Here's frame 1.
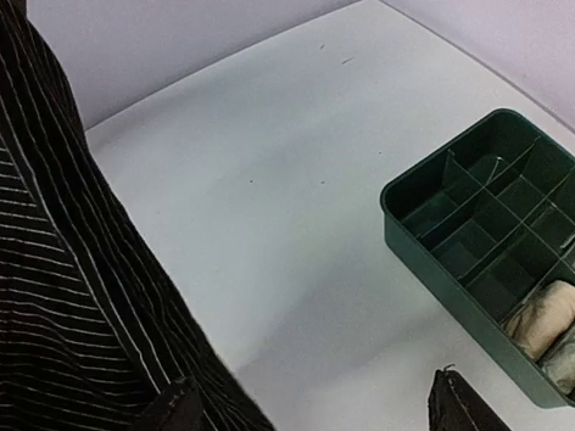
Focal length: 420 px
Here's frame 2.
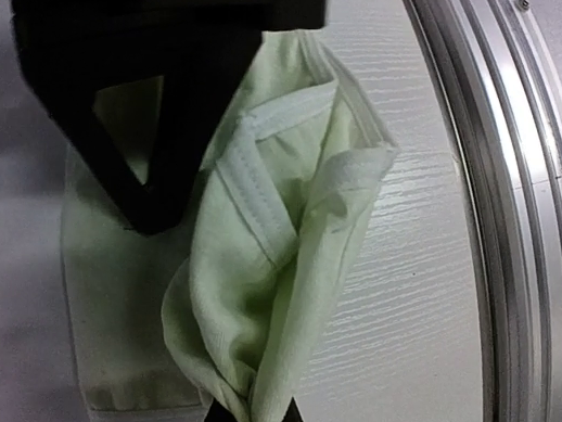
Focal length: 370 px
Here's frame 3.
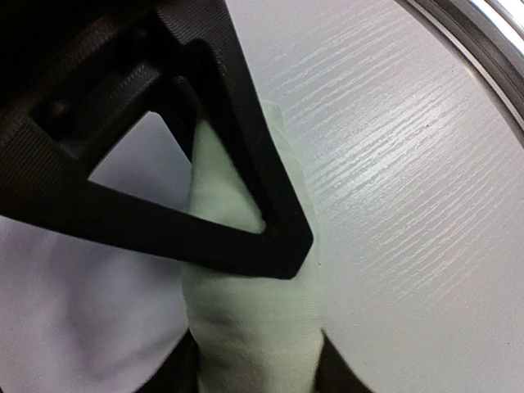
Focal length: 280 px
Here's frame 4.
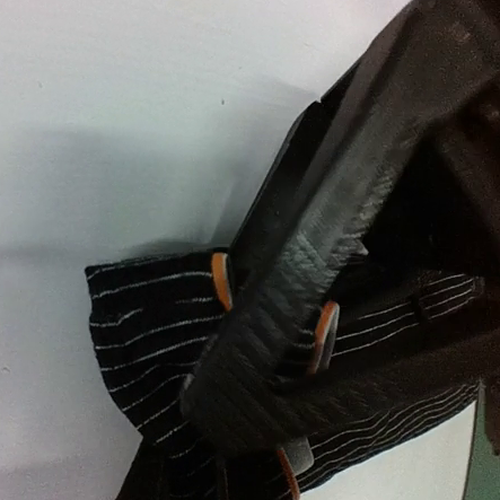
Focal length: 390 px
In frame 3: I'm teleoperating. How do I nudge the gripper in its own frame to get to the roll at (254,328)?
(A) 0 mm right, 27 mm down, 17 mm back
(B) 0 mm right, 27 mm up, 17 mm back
B
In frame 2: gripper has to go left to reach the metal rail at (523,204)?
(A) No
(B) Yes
A
